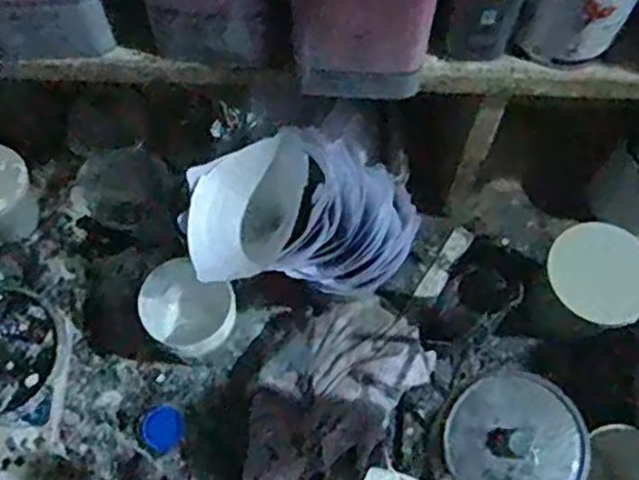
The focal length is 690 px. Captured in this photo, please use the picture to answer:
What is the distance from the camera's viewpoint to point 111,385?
0.772m

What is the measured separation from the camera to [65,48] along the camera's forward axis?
60.3 cm

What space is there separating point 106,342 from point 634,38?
0.622 meters

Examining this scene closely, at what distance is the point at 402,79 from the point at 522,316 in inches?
14.46

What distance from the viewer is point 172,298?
0.762 metres

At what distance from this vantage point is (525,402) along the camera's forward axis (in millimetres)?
474

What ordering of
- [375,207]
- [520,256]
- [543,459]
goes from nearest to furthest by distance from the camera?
[543,459]
[375,207]
[520,256]

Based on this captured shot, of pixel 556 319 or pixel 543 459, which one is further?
pixel 556 319

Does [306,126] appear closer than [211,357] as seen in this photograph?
Yes

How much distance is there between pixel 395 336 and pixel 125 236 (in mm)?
356

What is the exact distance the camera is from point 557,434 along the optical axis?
0.462 m

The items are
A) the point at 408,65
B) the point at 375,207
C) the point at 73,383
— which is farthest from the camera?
the point at 73,383

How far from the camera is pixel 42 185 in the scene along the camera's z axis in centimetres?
87.0

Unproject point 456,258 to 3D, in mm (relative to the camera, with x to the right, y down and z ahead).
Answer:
(168, 23, 854)

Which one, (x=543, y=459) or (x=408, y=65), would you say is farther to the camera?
(x=408, y=65)

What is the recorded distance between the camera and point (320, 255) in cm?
66.6

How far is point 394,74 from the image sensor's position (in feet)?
1.894

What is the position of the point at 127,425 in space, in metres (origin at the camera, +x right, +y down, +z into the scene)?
(-0.212, 0.204, 0.759)

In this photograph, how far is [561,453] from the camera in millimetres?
459

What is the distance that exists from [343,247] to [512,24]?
0.249m

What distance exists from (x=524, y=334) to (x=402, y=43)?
1.331 ft

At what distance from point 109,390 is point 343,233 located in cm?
33.0

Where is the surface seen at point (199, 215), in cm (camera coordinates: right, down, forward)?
(-11.1, -2.2, 63.8)
